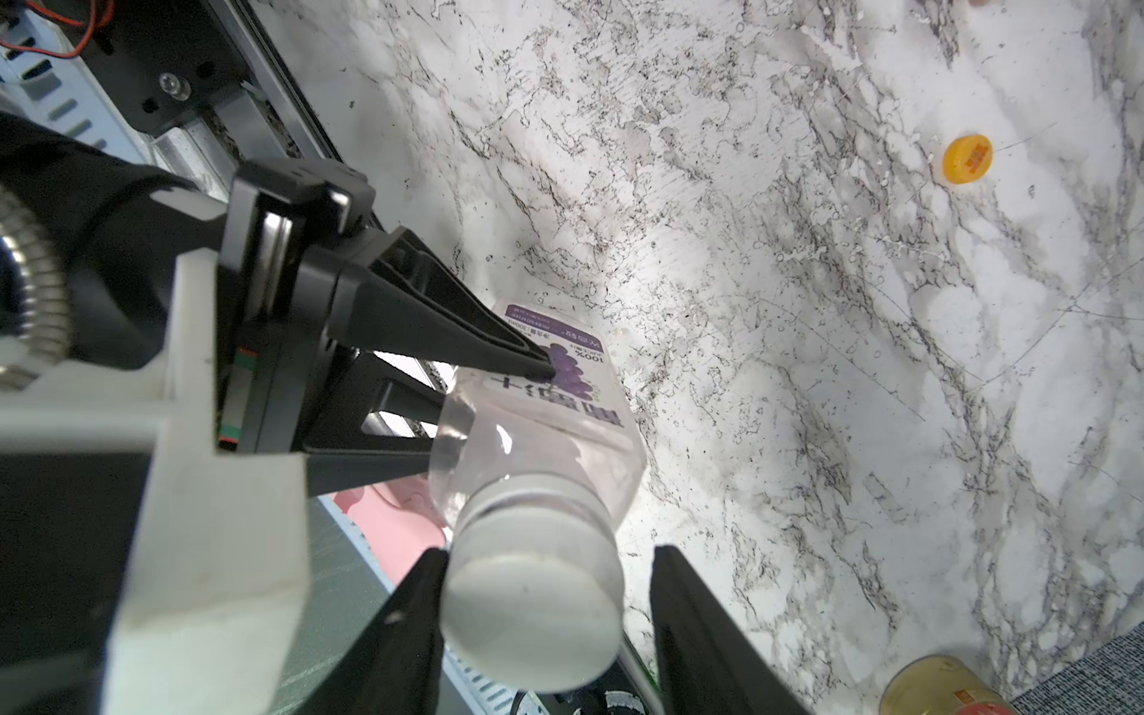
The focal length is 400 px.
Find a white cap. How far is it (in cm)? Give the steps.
Pixel: (534, 577)
Opposite edges: (444, 580), (623, 586)
Apparent size = sqrt((623 - 444)^2 + (586 - 580)^2) = 179 px
Real size ≈ 3.8 cm
Distance from the camera = focal length * real size / apparent size = 400 * 3.8 / 179 = 8.5 cm
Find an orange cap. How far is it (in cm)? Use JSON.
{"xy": [967, 162], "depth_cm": 27.8}
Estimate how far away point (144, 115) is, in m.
0.222
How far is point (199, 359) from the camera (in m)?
0.085
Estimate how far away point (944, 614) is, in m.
0.370
